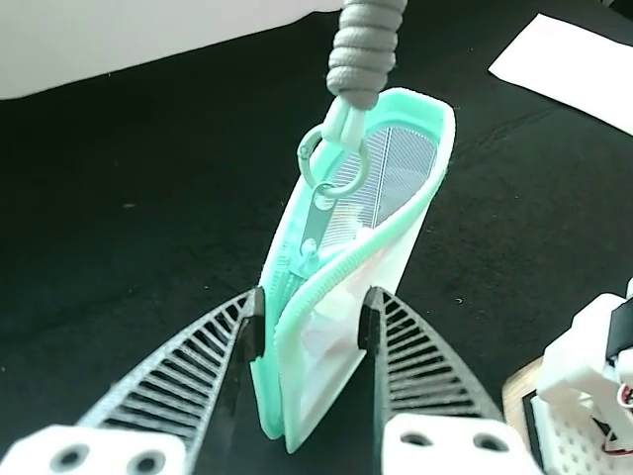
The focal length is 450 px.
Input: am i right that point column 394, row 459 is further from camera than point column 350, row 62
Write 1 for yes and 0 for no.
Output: 0
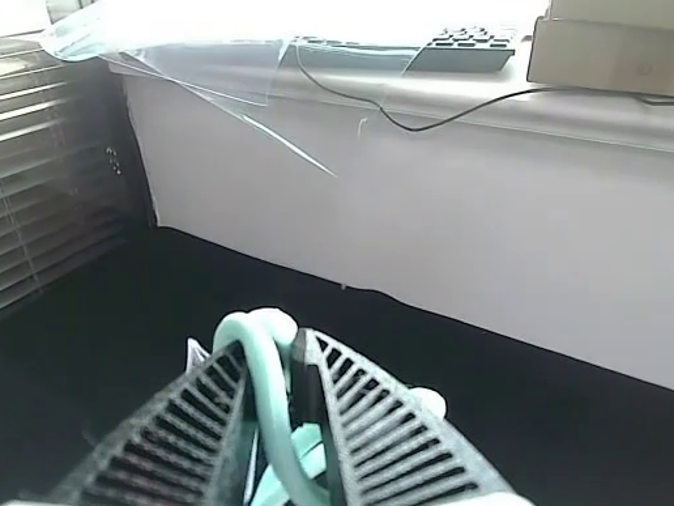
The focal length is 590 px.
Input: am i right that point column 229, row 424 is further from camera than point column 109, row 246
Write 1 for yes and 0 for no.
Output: 0
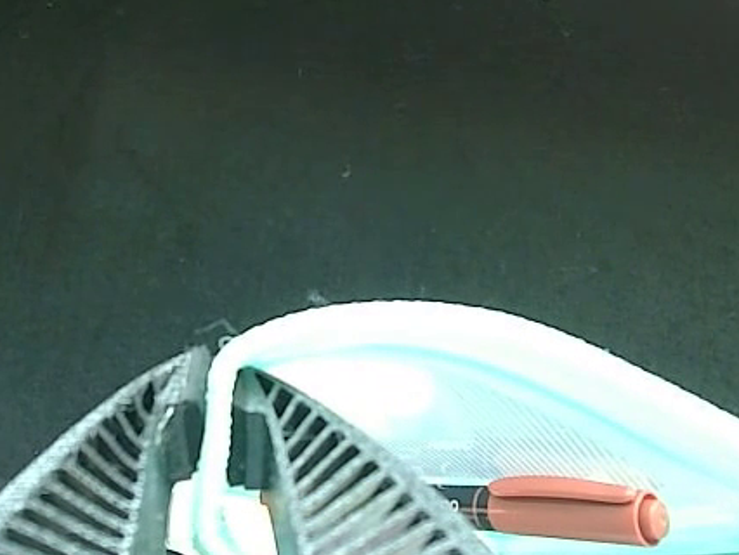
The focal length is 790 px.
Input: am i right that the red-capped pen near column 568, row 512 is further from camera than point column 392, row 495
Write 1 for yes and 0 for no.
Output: 1
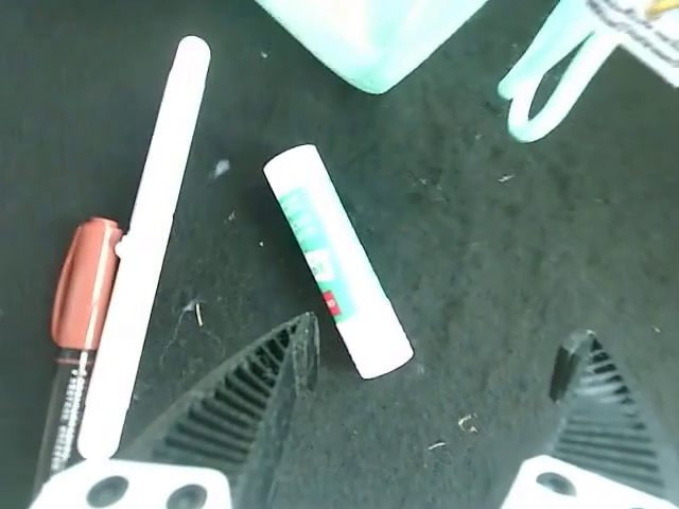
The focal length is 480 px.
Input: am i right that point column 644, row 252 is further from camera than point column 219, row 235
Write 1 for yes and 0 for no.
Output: 1
